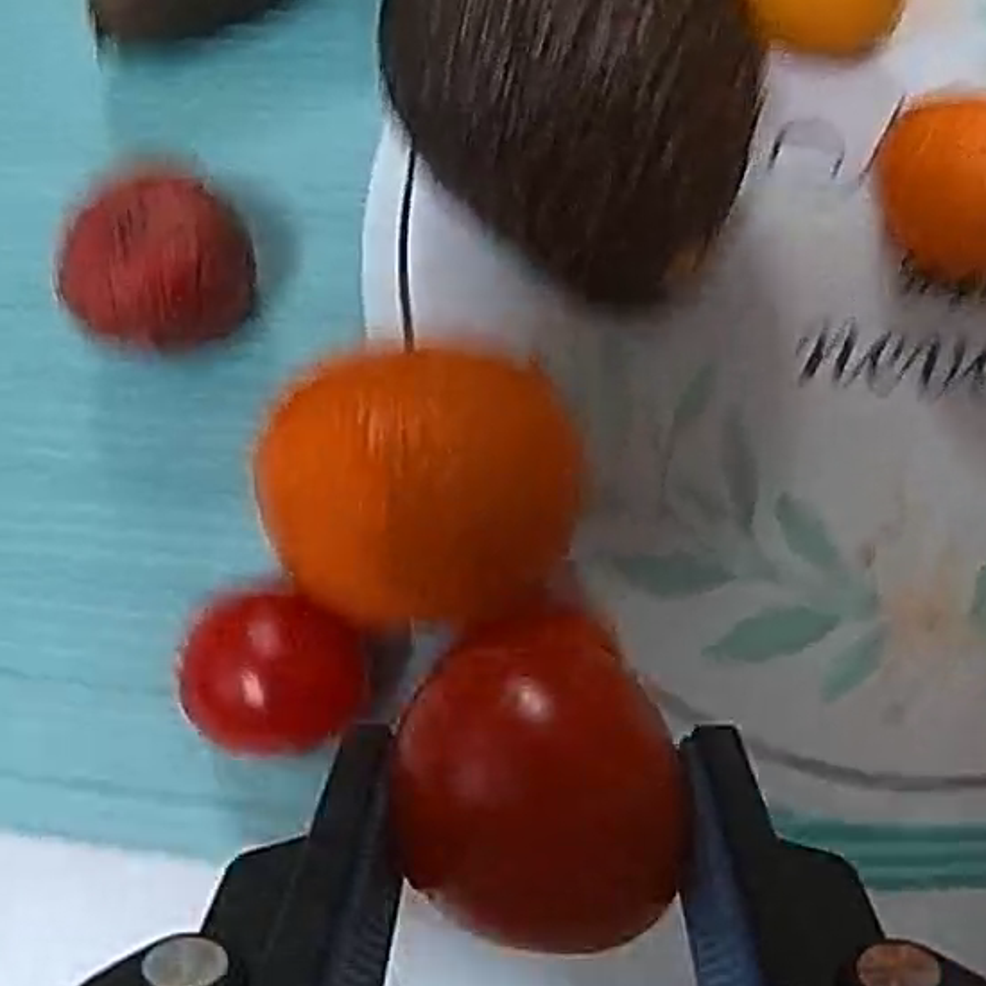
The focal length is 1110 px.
[request] How wide must the gripper open to fit around the red tomato at pixel (275, 673)?
[reply] 28mm.
[request] Estimate the distance between the camera and the avocado at pixel (574, 65).
[reply] 145mm.
